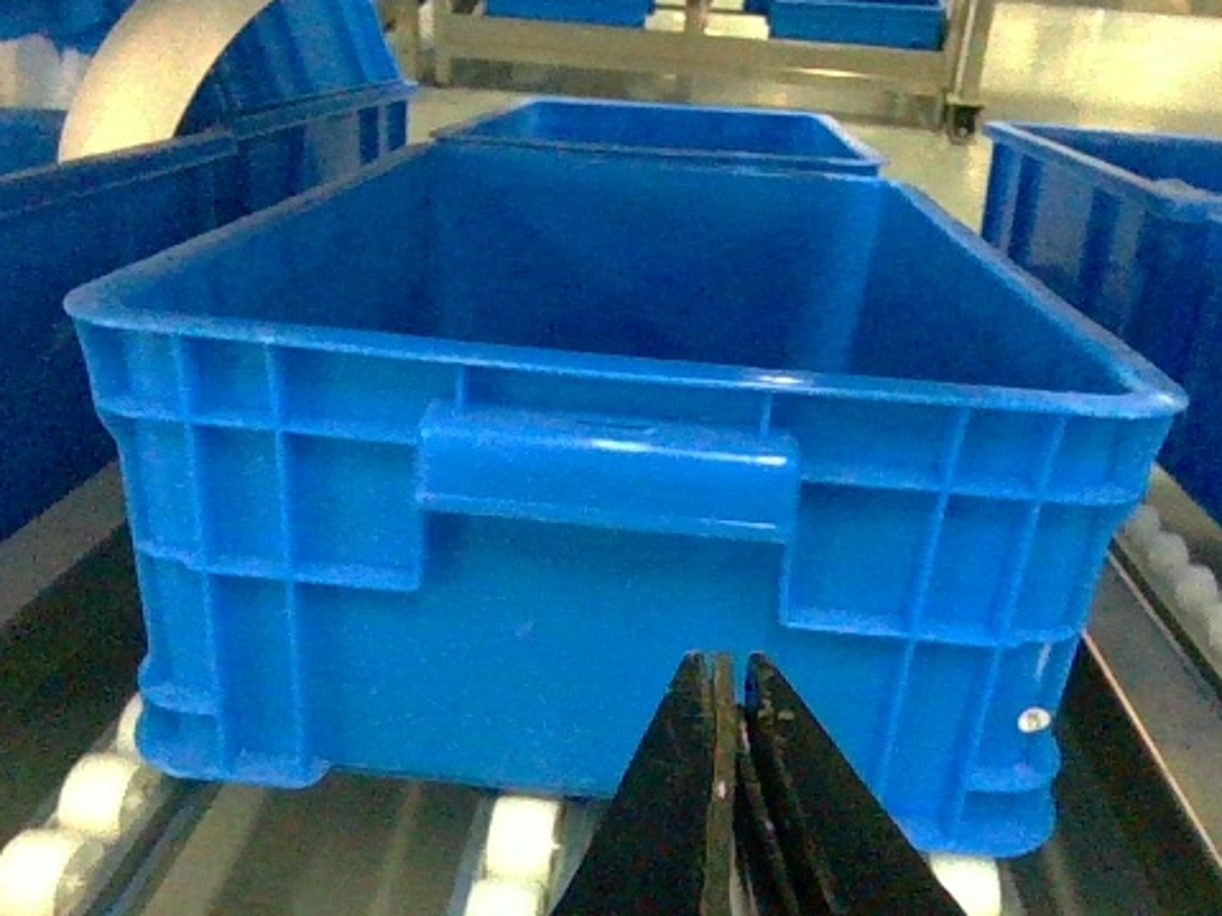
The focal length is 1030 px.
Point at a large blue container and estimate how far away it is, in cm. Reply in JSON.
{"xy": [488, 427], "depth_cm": 27.6}
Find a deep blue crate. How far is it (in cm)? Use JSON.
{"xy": [1100, 210], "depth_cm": 78.7}
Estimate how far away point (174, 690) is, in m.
0.338
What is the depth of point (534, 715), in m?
0.338
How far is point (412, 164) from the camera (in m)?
0.631
